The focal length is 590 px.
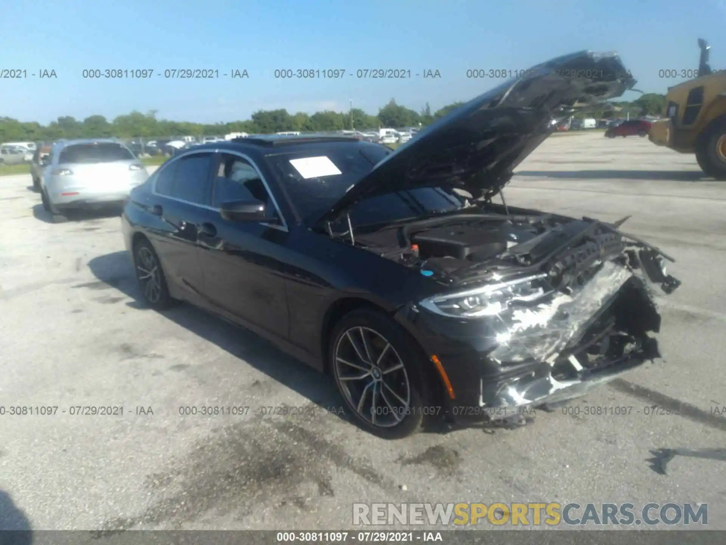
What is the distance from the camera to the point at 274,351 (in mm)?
4820

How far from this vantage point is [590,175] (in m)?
17.0

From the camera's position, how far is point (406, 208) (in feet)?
14.5

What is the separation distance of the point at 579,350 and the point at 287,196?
2142 mm

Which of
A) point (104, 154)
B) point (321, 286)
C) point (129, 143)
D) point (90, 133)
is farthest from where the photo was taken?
point (90, 133)

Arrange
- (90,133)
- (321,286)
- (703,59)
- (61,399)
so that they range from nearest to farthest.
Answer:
(321,286) < (61,399) < (703,59) < (90,133)

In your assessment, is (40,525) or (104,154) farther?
(104,154)

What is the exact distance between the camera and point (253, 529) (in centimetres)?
279

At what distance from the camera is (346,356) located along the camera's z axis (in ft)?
11.8

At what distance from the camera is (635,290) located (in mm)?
3738

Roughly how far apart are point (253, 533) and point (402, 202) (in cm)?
257

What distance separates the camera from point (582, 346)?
345 centimetres

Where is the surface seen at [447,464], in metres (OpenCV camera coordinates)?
(0.46, 1.04, 3.20)

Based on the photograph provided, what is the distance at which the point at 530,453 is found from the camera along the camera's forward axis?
3.24 m

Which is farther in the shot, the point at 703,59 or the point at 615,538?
the point at 703,59

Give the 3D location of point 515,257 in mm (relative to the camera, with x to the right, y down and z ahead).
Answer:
(879, -88, 3410)

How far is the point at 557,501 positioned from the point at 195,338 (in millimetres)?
3424

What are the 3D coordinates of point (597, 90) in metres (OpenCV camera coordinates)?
(1.53, -1.19, 3.86)

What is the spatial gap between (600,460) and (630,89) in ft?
8.17

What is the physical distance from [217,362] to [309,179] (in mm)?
1628

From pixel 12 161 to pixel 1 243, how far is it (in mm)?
35798

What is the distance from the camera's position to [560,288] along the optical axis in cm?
326

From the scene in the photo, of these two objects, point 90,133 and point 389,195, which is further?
point 90,133
